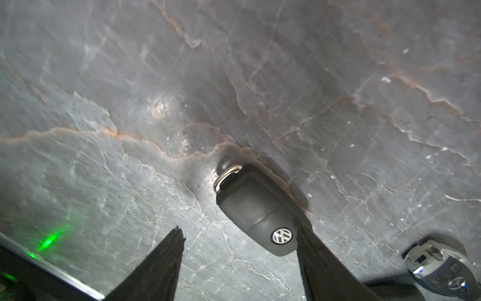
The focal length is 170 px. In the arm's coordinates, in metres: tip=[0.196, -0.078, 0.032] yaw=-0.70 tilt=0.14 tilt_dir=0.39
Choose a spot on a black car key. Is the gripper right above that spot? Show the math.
Black car key: at (256, 208)
Spot straight below the gripper: (239, 227)
Gap right in the image ≈ 0.010 m
Gap up in the image ≈ 0.013 m
Image right, in the arm's axes = (cos(yaw), sin(yaw)) = (cos(-0.70), sin(-0.70)) = (0.765, -0.644)
Image up, in the arm's axes = (-sin(yaw), cos(yaw)) = (0.644, 0.765)
Move = gap right × image right + gap up × image up = 0.010 × (0.765, -0.644) + 0.013 × (0.644, 0.765) = (0.016, 0.004) m
Target = tip + move = (0.196, -0.078) + (0.016, 0.004) = (0.212, -0.074) m
Distance to move = √(0.016² + 0.004²) = 0.016 m
Lined up (within 0.02 m)? 0.016 < 0.02, so yes
